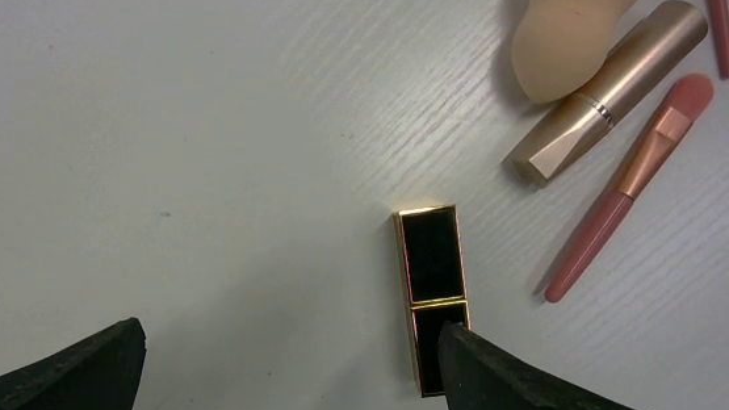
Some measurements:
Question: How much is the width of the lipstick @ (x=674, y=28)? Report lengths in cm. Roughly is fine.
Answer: About 2 cm.

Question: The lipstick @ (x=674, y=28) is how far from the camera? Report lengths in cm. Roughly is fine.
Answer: Around 19 cm.

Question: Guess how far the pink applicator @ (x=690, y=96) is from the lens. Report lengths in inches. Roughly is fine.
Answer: It's about 8 in away.

